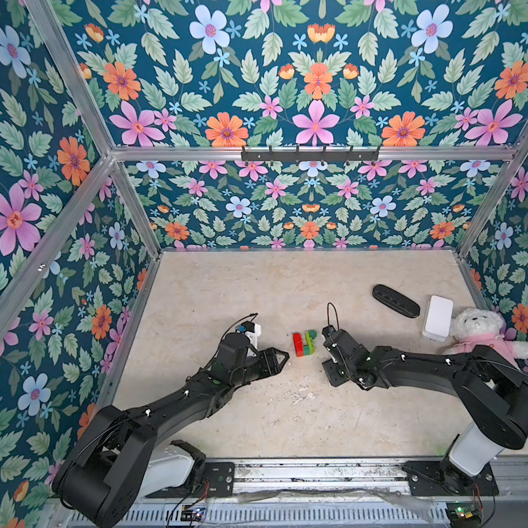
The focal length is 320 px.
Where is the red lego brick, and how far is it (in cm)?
(298, 342), 95.5 cm
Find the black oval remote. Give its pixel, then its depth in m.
(388, 297), 1.045 m
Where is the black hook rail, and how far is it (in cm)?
(271, 156), 93.7 cm
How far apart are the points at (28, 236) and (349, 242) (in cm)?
96.0
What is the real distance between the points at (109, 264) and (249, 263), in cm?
45.0
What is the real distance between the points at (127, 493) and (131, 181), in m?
0.90
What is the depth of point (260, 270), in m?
1.17
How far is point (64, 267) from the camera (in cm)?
79.8
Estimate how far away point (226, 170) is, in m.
1.01
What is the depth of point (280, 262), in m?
1.19
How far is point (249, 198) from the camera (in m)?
1.09
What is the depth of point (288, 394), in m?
0.88
